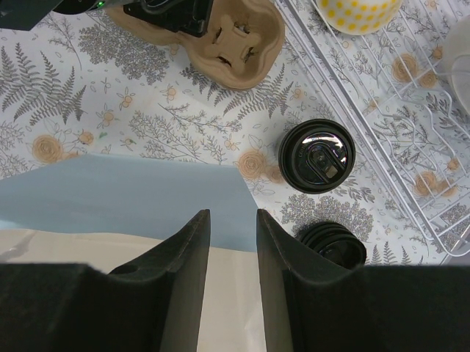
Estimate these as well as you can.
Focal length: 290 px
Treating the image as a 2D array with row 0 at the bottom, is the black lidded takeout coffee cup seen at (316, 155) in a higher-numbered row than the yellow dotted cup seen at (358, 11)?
no
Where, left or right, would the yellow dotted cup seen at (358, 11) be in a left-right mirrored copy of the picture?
left
